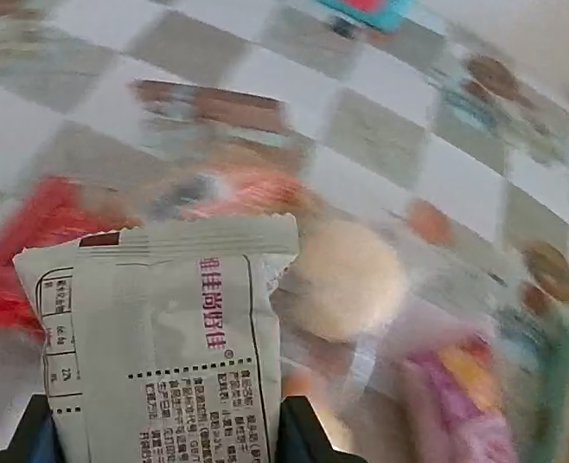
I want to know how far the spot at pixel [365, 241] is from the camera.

244 mm

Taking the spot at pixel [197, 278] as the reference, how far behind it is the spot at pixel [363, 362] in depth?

154 mm

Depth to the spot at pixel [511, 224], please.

341 mm

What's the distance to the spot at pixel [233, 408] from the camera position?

105 mm

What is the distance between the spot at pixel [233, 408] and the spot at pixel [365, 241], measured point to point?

151 mm

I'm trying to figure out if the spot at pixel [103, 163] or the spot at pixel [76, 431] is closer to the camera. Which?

The spot at pixel [76, 431]

